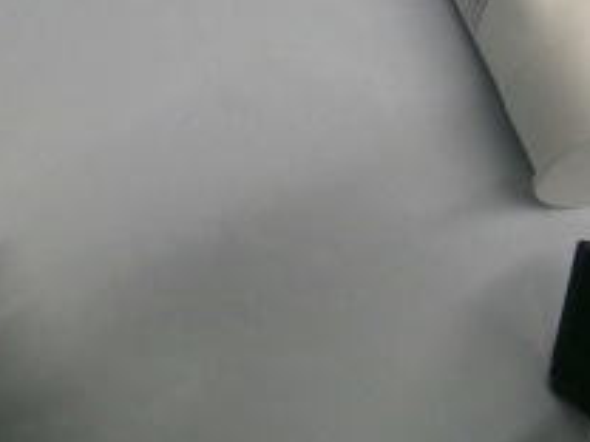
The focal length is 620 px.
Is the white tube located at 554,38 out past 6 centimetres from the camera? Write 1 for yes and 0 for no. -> 1
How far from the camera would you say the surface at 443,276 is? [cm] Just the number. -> 10.8
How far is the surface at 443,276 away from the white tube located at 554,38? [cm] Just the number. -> 4.3
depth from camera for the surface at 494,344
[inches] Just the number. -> 4.1
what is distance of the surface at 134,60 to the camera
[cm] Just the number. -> 12.2
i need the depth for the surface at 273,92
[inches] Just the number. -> 4.8
